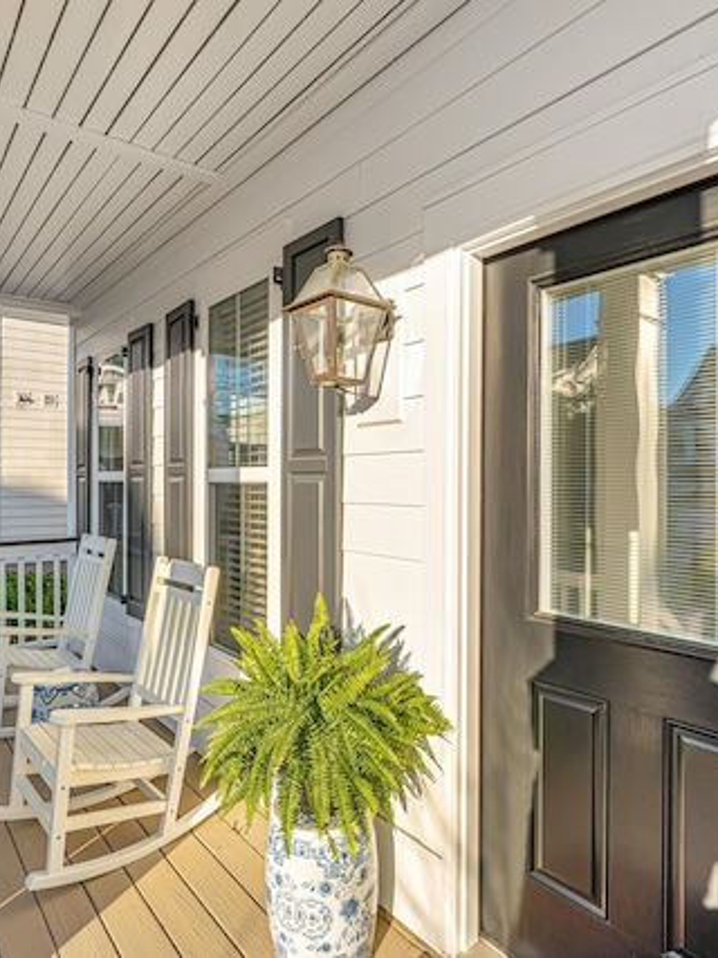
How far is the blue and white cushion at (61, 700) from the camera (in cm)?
330.9
